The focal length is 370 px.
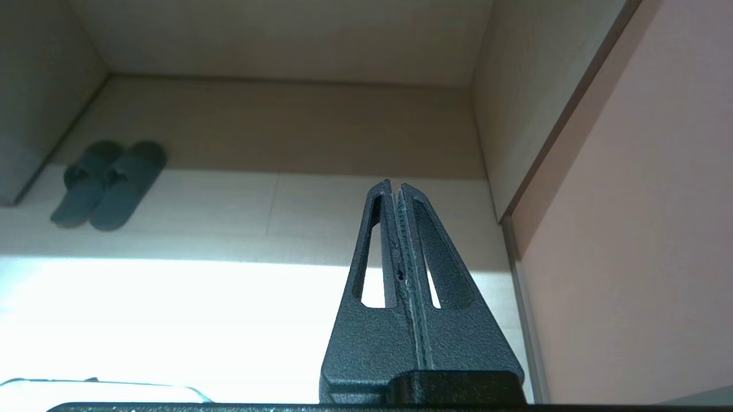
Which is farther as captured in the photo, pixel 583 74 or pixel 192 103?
pixel 192 103

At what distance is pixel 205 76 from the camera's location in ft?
3.810

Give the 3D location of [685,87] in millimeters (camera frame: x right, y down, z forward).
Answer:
(342, -127, 397)

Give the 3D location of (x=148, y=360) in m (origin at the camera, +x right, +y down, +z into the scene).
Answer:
(-0.419, 0.294, 0.700)

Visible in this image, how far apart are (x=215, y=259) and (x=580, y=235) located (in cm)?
71.7

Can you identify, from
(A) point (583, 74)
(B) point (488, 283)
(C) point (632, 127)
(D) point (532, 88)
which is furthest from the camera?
(B) point (488, 283)

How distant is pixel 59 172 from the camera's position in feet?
3.094

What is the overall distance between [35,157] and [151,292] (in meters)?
0.502

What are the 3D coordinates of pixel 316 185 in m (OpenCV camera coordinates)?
(-0.131, -0.052, 0.944)

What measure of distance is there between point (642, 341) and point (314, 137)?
0.843m

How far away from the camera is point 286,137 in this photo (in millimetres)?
1033

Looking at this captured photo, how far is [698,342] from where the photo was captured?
370 millimetres

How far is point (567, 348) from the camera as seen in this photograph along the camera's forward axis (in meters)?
0.600

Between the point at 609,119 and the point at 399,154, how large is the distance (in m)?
0.554

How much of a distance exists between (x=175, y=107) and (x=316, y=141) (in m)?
0.443

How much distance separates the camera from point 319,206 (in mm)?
908

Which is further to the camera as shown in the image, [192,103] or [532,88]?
[192,103]

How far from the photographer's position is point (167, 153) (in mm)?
988

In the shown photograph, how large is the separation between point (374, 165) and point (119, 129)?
72.2 cm

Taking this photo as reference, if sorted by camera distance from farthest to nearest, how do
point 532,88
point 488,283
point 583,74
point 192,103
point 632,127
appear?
point 192,103 → point 488,283 → point 532,88 → point 583,74 → point 632,127

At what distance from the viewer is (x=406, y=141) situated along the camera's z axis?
1038 millimetres

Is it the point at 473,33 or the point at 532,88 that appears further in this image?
the point at 473,33

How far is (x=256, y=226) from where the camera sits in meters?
0.871
